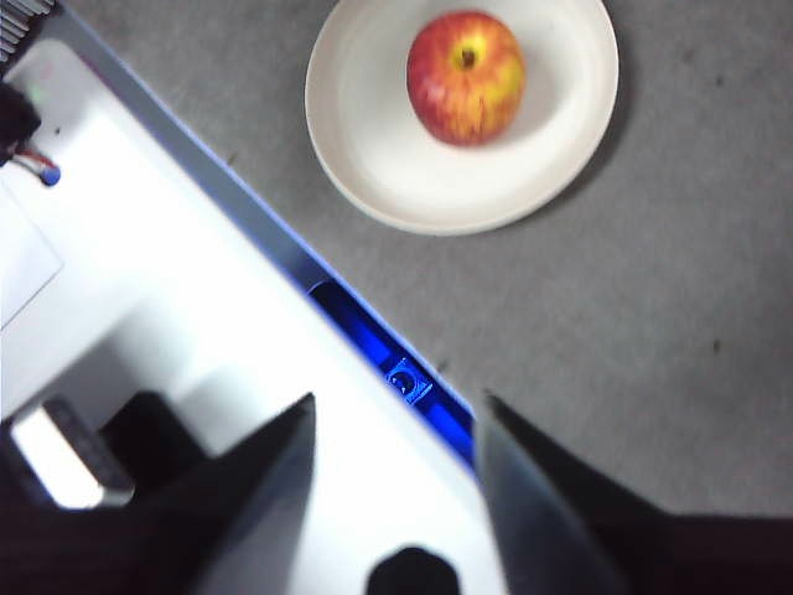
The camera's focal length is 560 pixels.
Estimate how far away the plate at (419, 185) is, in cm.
35.6
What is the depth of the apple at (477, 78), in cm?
32.1
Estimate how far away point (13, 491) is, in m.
0.284
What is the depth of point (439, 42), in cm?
31.4
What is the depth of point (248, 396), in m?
0.387
